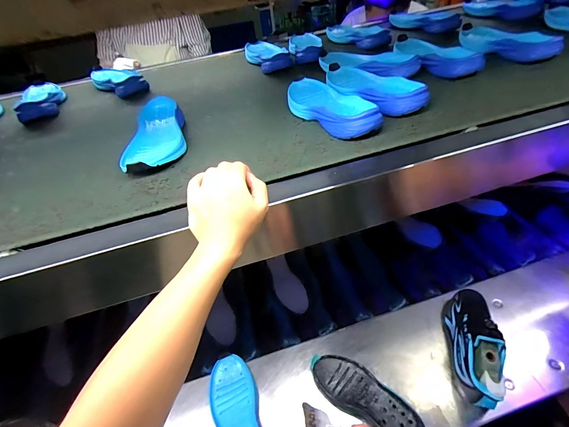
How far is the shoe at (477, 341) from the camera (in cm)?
58.2
